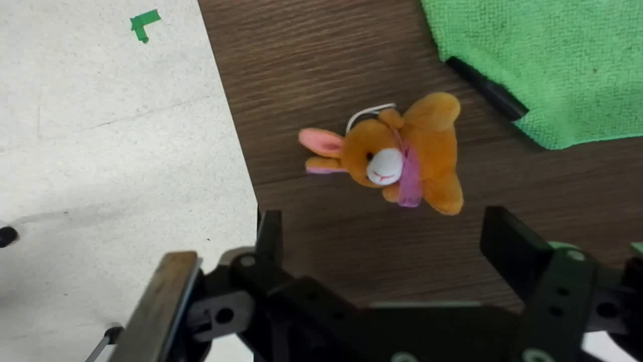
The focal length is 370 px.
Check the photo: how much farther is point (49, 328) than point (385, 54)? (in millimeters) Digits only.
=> 1097
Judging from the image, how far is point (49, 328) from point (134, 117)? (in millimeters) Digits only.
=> 881
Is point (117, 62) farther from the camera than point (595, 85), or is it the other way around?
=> point (117, 62)
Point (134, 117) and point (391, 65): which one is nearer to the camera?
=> point (391, 65)
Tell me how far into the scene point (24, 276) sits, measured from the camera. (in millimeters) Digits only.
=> 1216
